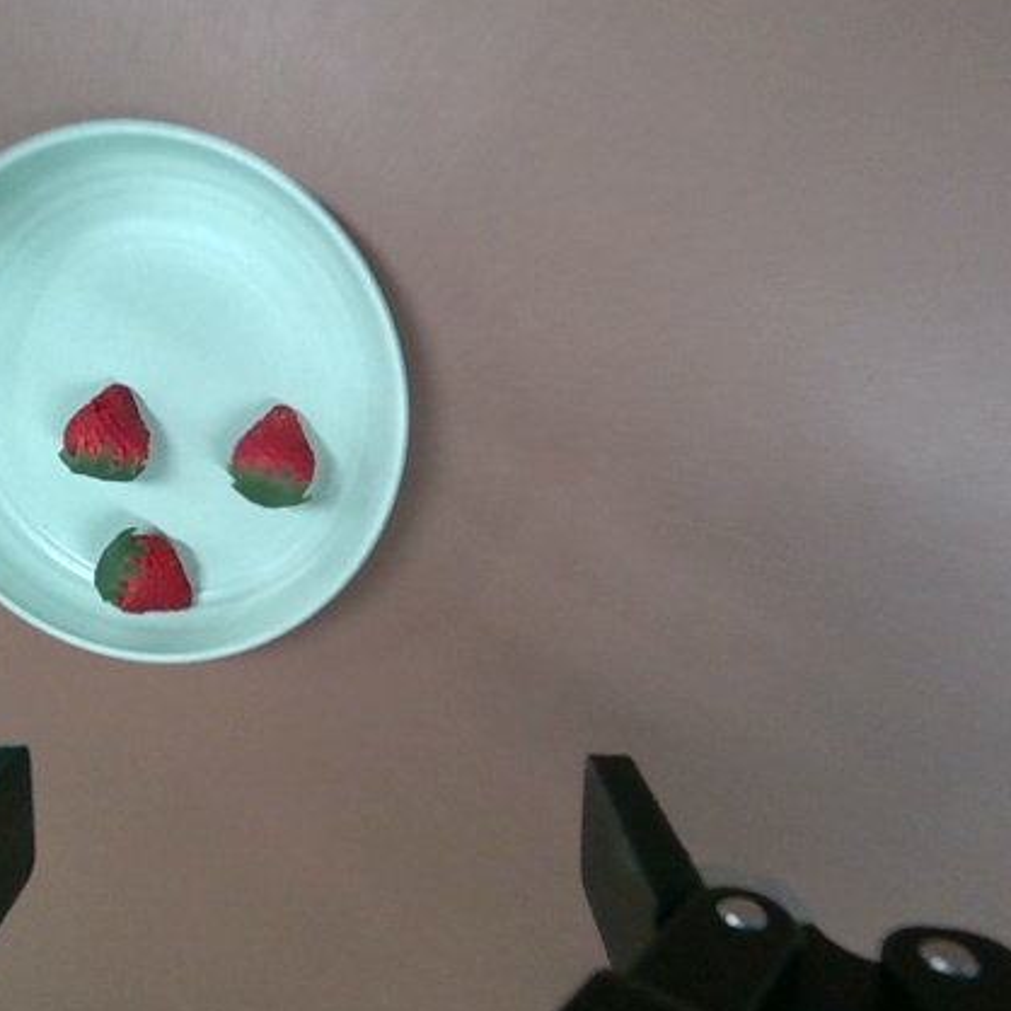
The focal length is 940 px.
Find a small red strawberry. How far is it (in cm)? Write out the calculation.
Position in the image: (143, 576)
Edges: (94, 573), (181, 567)
Size in pixels = sqrt((181 - 94)**2 + (573 - 567)**2) = 87 px
True size ~ 3.2 cm
Depth = focal length * true size / size in pixels = 940 * 3.2 / 87 = 34.6 cm
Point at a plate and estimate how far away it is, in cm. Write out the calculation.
Position in the image: (122, 250)
Edges: (147, 122), (147, 659)
Size in pixels = 659 - 122 = 537 px
True size ~ 19.9 cm
Depth = focal length * true size / size in pixels = 940 * 19.9 / 537 = 34.8 cm
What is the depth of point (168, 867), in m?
0.417
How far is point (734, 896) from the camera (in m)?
0.108
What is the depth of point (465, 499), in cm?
35.7
